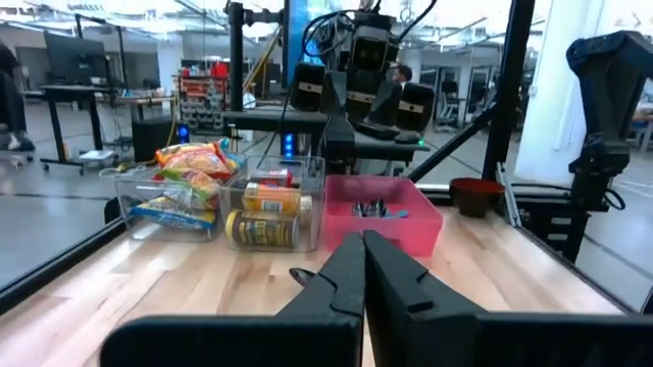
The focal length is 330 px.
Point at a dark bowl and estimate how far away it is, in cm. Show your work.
Pixel: (474, 193)
Endpoints: (449, 194), (500, 201)
Size in the image = √((500 - 449)² + (201 - 194)²) = 51 px
Real size ≈ 10.2 cm
Distance from the camera = focal length · real size / size in the image = 330 · 10.2 / 51 = 66.0 cm
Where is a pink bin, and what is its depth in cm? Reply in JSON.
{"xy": [413, 230], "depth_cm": 50.7}
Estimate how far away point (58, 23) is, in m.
3.913
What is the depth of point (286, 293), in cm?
42.0
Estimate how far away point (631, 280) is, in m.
2.003
